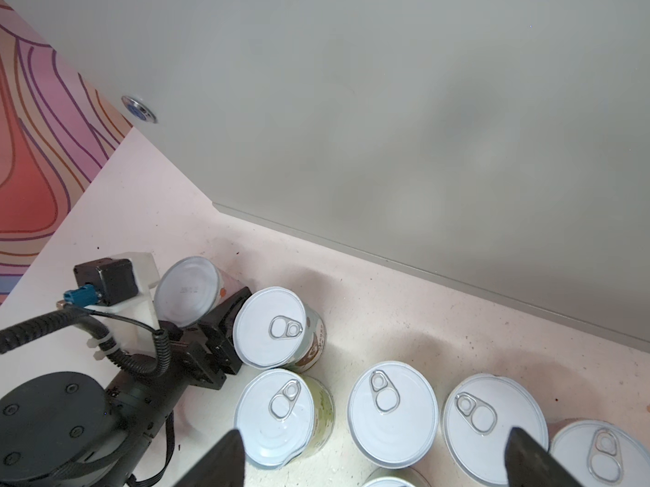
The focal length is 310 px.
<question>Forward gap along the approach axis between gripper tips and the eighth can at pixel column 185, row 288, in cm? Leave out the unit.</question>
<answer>22.2</answer>
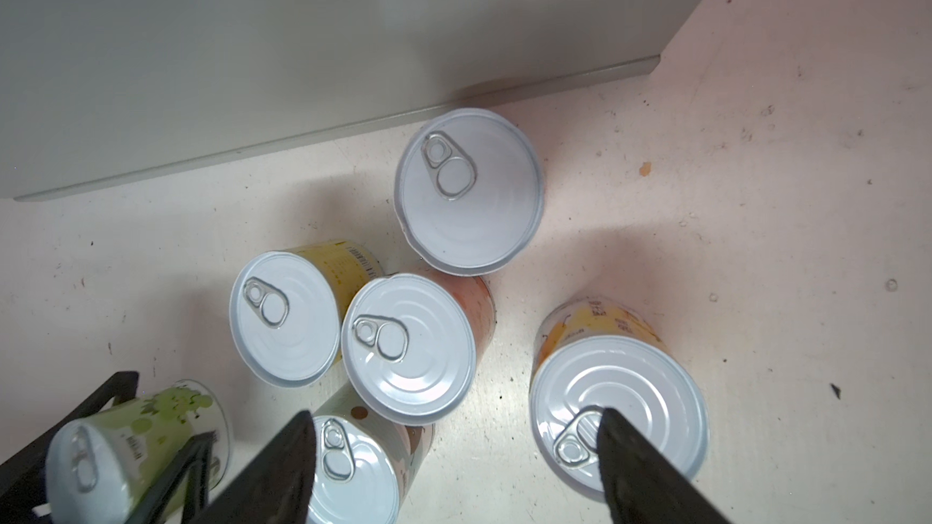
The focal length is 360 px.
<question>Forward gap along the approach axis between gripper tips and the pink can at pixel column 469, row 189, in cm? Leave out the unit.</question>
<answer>9.9</answer>
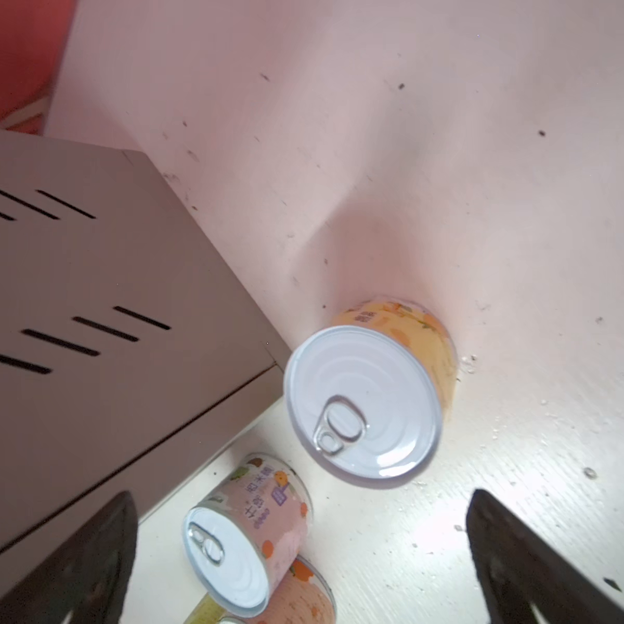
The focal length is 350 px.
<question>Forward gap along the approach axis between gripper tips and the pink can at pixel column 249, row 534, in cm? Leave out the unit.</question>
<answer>7.4</answer>
